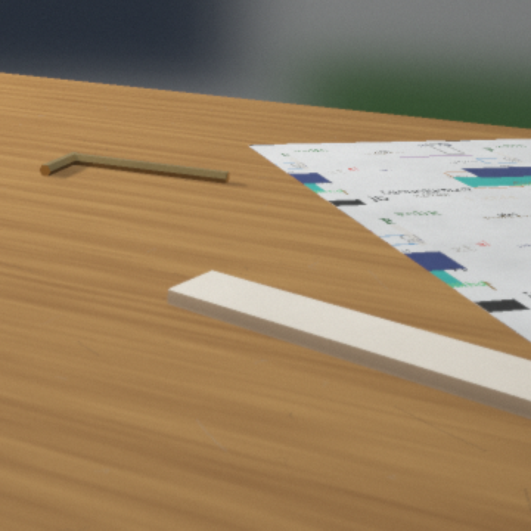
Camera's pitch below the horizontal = 19 degrees
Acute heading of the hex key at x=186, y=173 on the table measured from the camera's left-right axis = 16 degrees
